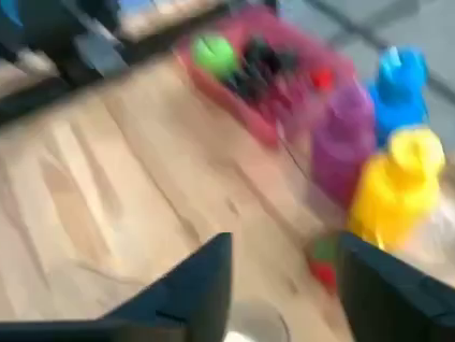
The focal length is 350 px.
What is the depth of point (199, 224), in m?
0.49
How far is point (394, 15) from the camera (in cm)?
213.7
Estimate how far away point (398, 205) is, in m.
0.33
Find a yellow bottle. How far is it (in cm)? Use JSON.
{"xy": [398, 189], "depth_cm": 33.1}
